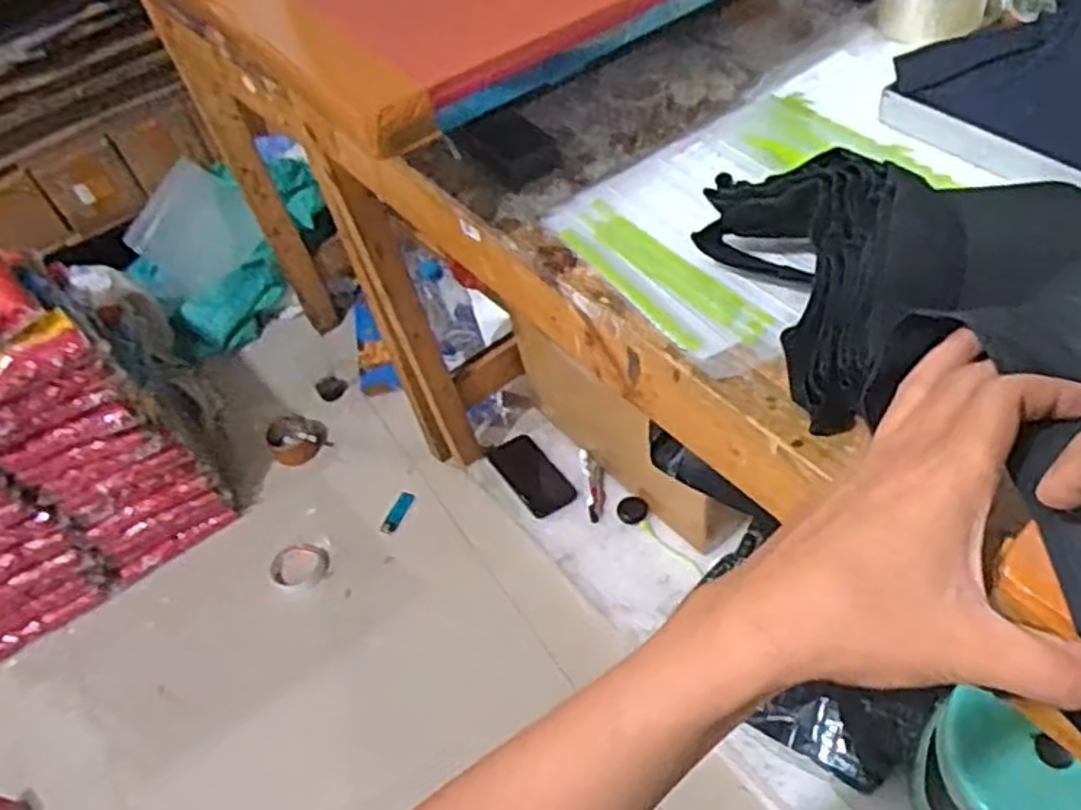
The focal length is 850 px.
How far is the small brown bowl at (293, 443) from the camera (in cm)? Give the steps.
Edges: (265, 438), (328, 438)
Physical size ~ 11.5 cm
Size in pixels = 328 - 265 = 63 px
Depth = focal length * physical size / size in pixels = 850 * 11.5 / 63 = 155.2 cm
